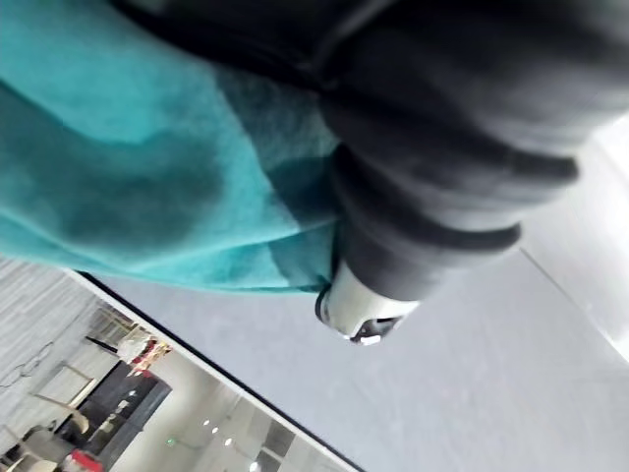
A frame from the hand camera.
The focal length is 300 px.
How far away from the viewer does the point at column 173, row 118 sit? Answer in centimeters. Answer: 6.9 cm
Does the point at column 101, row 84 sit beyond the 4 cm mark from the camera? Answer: yes
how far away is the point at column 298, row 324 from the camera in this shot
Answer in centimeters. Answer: 40.5 cm
